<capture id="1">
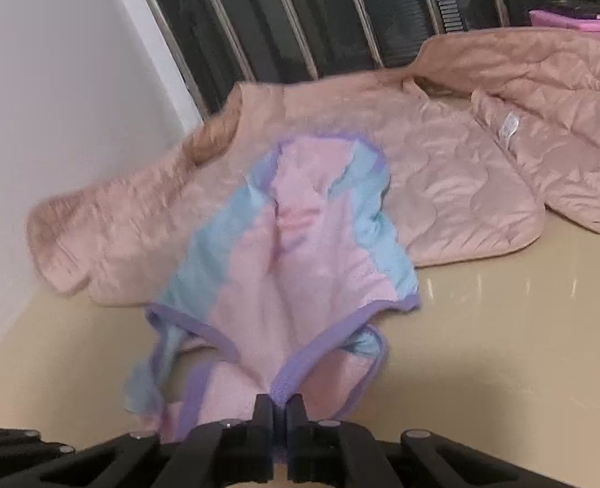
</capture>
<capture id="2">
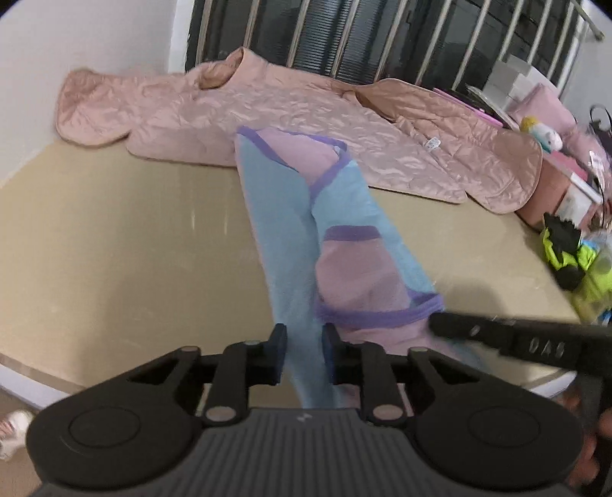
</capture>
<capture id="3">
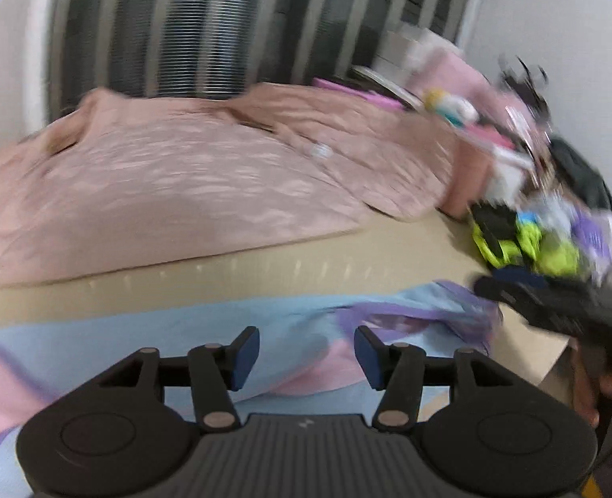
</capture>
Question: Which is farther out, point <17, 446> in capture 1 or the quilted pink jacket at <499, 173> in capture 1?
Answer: quilted pink jacket at <499, 173> in capture 1

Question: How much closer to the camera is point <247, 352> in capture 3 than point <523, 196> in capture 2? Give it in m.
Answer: 0.321

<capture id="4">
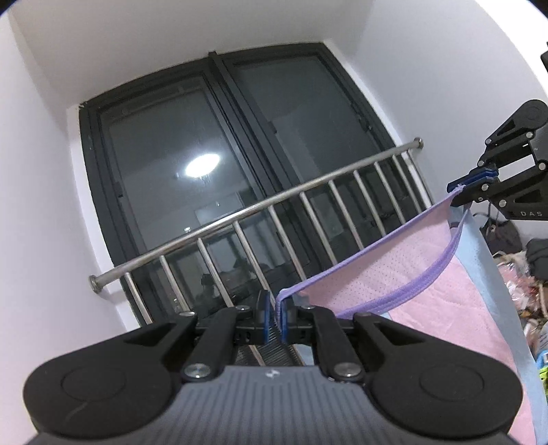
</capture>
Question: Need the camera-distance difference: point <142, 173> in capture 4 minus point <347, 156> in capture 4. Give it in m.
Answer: -0.258

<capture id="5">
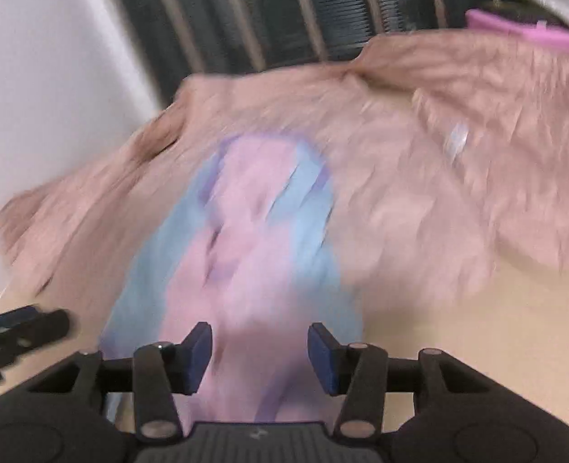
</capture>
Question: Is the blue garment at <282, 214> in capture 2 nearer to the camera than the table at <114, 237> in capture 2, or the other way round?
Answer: table

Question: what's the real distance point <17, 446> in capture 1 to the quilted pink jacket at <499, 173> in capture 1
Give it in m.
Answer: 0.448

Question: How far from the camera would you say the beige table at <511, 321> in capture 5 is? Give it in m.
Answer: 0.202

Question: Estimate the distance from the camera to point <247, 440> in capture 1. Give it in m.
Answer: 0.092

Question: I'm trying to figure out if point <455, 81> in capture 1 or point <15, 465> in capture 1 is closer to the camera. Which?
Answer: point <15, 465> in capture 1

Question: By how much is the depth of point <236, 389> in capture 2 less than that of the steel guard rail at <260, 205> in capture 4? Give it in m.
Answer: 0.781

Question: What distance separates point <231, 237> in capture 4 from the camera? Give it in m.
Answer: 0.888

